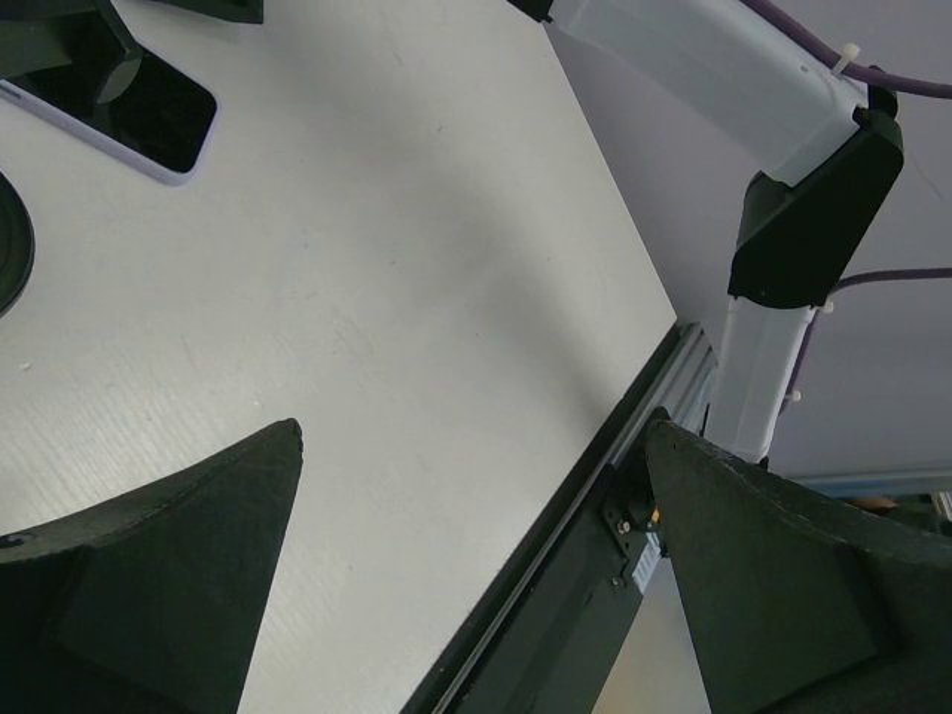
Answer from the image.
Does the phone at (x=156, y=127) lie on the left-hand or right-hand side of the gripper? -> left
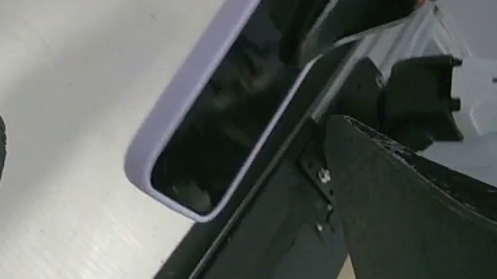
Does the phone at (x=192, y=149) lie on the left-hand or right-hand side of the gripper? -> right
